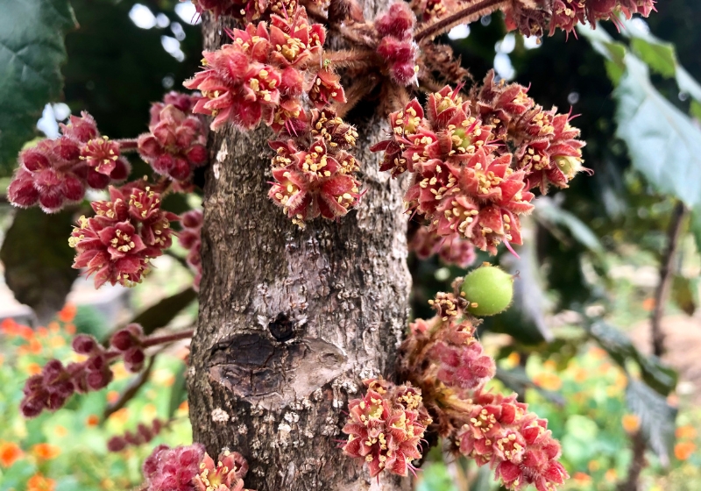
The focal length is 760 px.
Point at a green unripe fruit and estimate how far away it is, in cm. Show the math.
Position in the image: (487, 290)
Edge pixels: (470, 312), (504, 271)
Span in the image = √((504 - 470)² + (312 - 271)²) = 53 px
Physical span ≈ 1.6 cm
Distance = focal length × physical span / span in the image = 760 × 1.6 / 53 = 22.9 cm
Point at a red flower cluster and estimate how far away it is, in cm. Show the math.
Position in the image: (478, 161)
Edge pixels: (380, 168), (580, 151)
Span in the image = √((580 - 380)² + (168 - 151)²) = 201 px
Physical span ≈ 5.2 cm
Distance = focal length × physical span / span in the image = 760 × 5.2 / 201 = 19.7 cm
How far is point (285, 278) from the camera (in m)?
0.220
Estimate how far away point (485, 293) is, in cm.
22.8
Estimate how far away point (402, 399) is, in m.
0.215
